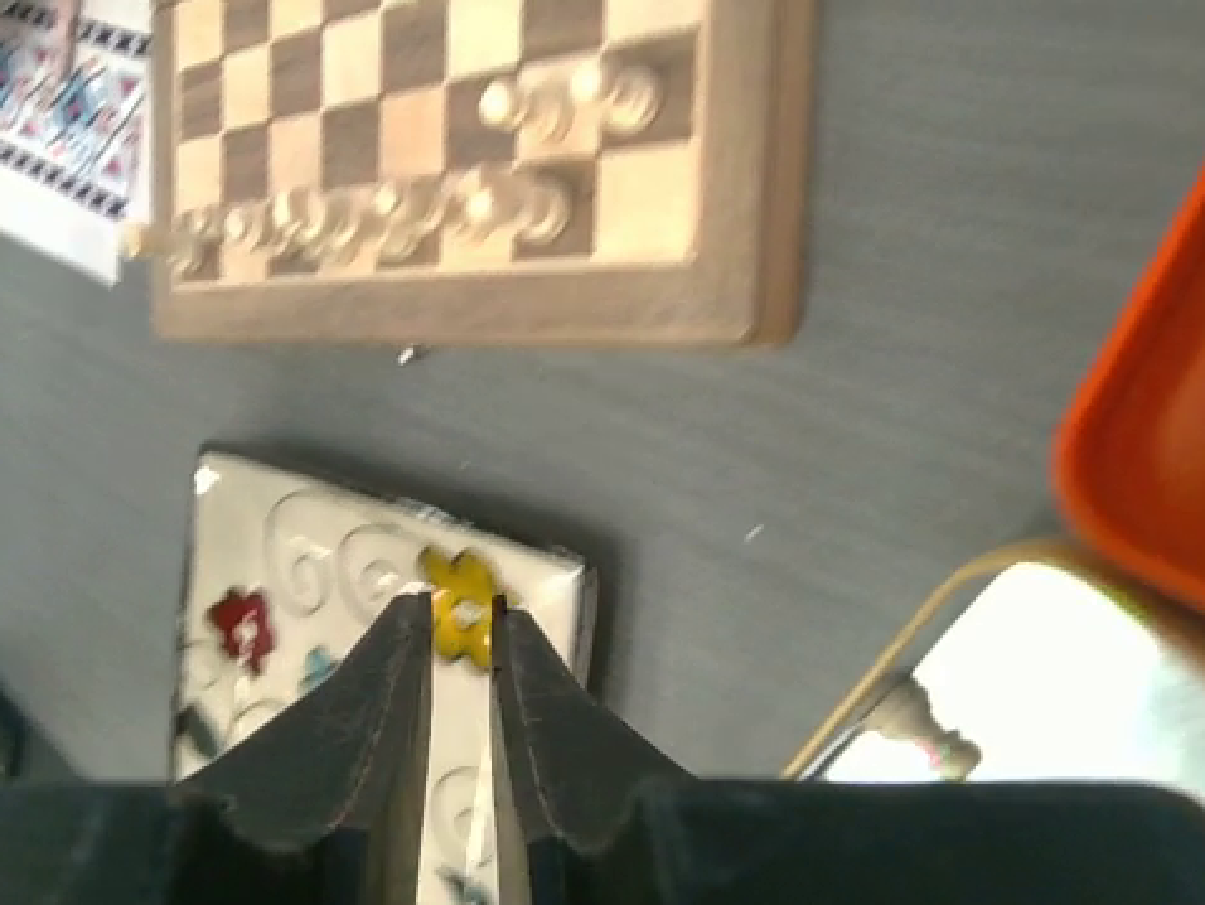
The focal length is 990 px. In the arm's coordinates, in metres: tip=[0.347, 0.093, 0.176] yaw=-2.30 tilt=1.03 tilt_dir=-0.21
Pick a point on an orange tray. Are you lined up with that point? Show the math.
Orange tray: at (1168, 434)
Spot straight below the gripper: (839, 554)
Gap right in the picture ≈ 0.076 m
Gap up in the picture ≈ 0.032 m
Picture right, in the arm's axes = (cos(yaw), sin(yaw)) = (cos(-2.30), sin(-2.30)) = (-0.666, -0.746)
Picture up, in the arm's axes = (-sin(yaw), cos(yaw)) = (0.746, -0.666)
Move = gap right × picture right + gap up × picture up = 0.076 × (-0.666, -0.746) + 0.032 × (0.746, -0.666) = (-0.027, -0.078) m
New position = tip + move = (0.347, 0.093) + (-0.027, -0.078) = (0.320, 0.015) m
Distance to move = √((-0.027)² + (-0.078)²) = 0.083 m
Lined up (within 0.02 m)? 0.083 ≥ 0.02, so no
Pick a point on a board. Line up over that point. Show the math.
Board: at (334, 31)
Spot straight below the gripper: (839, 554)
Gap right in the picture ≈ -0.174 m
Gap up in the picture ≈ 0.181 m
Picture right, in the arm's axes = (cos(yaw), sin(yaw)) = (cos(-2.30), sin(-2.30)) = (-0.666, -0.746)
Picture up, in the arm's axes = (-sin(yaw), cos(yaw)) = (0.746, -0.666)
Move = gap right × picture right + gap up × picture up = -0.174 × (-0.666, -0.746) + 0.181 × (0.746, -0.666) = (0.251, 0.009) m
New position = tip + move = (0.347, 0.093) + (0.251, 0.009) = (0.598, 0.102) m
Distance to move = √(0.251² + 0.009²) = 0.251 m
Lined up already (within 0.02 m)? 0.251 ≥ 0.02, so no
